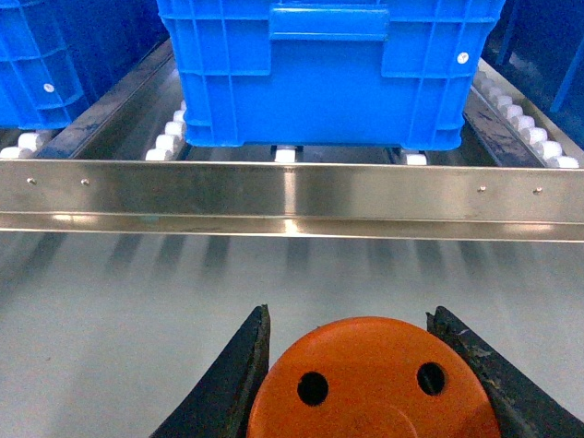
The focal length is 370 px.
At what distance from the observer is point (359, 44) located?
329 mm

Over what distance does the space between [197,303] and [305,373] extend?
2.195 feet

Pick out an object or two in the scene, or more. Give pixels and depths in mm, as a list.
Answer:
- orange cap (375, 389): 66 mm

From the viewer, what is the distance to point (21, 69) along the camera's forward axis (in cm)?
41.7

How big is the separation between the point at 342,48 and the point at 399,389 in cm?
32.3

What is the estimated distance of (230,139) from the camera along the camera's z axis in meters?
0.409

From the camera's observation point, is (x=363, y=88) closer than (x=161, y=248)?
Yes

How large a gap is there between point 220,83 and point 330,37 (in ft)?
0.381

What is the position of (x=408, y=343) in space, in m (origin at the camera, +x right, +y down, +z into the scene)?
(0.023, 0.025, 0.072)

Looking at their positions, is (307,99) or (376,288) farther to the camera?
(376,288)

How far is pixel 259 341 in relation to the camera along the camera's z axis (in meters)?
0.081

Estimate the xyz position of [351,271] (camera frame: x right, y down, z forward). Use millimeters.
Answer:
(120, 108, 751)

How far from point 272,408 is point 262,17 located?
32.9 centimetres

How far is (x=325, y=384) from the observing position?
68 mm

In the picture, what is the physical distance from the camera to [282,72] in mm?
351

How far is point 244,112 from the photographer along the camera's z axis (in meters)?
0.388

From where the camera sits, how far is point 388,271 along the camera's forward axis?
74.5cm

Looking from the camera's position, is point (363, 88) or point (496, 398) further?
point (363, 88)
